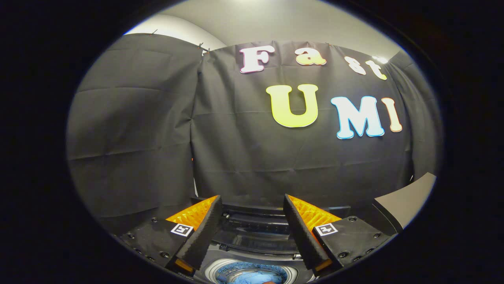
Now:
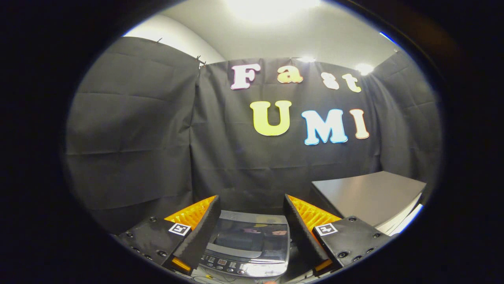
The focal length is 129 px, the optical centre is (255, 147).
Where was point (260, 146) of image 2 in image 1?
[280, 141]
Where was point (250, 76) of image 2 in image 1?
[263, 58]
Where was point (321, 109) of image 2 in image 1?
[352, 96]
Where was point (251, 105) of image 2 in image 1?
[267, 89]
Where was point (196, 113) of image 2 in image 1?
[198, 103]
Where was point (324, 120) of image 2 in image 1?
[358, 108]
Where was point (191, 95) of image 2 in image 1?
[193, 83]
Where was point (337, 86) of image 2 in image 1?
[364, 72]
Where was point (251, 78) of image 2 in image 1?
[264, 60]
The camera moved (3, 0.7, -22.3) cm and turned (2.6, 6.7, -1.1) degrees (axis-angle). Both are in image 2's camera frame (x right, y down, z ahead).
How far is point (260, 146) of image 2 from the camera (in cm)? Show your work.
Same point in image 1: (280, 141)
Lens distortion: small
Corrected for the turn = (280, 141) rotated by (-2.6, -6.7, 1.1) degrees = (265, 147)
Disparity in x = 265 - 260 = 5 px, too small to triangulate
Estimated depth ≈ 96.5 cm
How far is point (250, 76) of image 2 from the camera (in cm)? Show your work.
Same point in image 1: (263, 58)
Lens distortion: too large to triangulate
Estimated depth ≈ 99.5 cm
